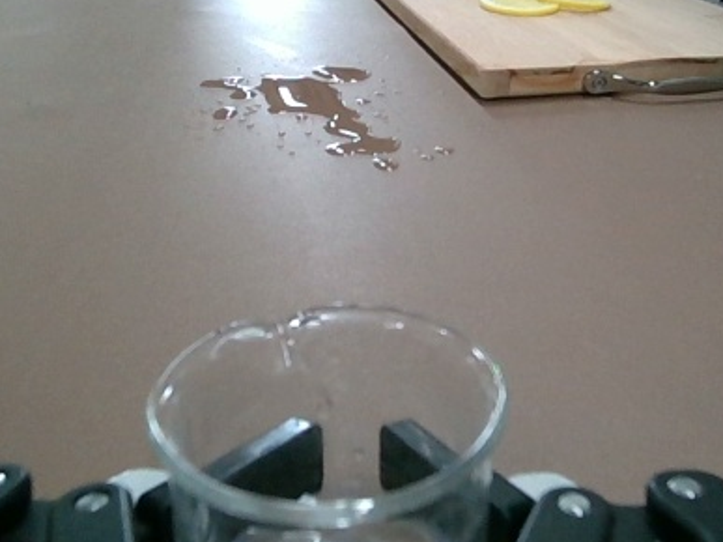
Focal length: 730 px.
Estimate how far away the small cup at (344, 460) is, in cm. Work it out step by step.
Actual size ≈ 4.9 cm
Endpoints: (163, 460), (490, 460)
Size in pixels = 490 − 163 = 327 px
Distance = focal length × actual size / size in pixels = 730 × 4.9 / 327 = 10.9 cm
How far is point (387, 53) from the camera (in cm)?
48.1
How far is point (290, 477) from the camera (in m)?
0.127
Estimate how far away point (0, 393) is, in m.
0.190
